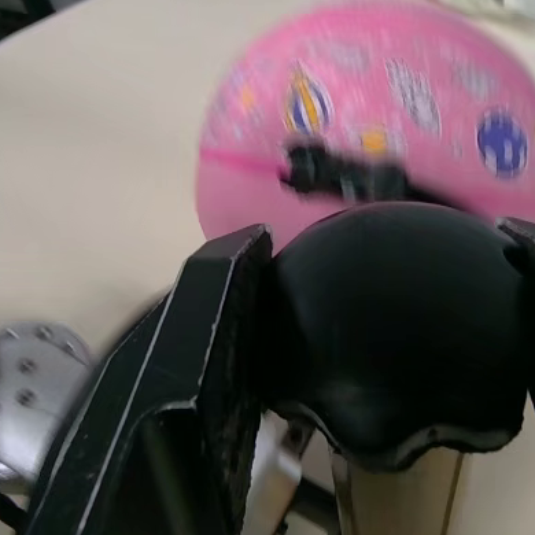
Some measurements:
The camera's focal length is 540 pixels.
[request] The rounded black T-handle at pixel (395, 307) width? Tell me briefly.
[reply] Best guess: 1.5 inches.
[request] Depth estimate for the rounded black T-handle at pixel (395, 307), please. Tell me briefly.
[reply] About 2.8 inches.
